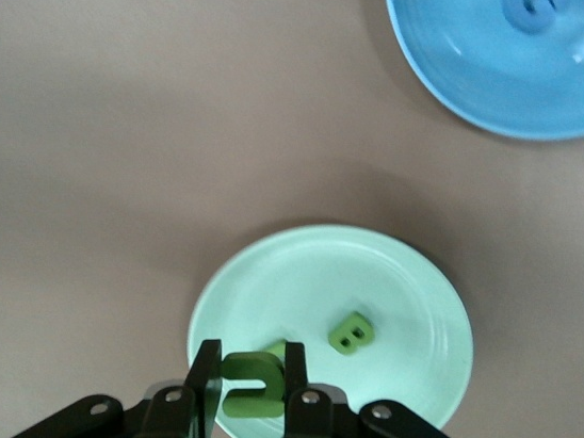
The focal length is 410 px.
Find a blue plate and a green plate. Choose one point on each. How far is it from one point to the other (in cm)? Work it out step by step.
Blue plate: at (541, 83), depth ≈ 25.2 cm
Green plate: at (302, 279), depth ≈ 29.6 cm
Gap in the image plane ≈ 19.3 cm
Depth gap = 29.6 - 25.2 = 4.4 cm
Distance = √(gap in the image plane² + depth gap²) = √(19.3² + 4.4²) = 19.8 cm
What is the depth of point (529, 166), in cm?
26.9
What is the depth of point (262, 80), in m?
0.268
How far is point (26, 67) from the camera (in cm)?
27.5
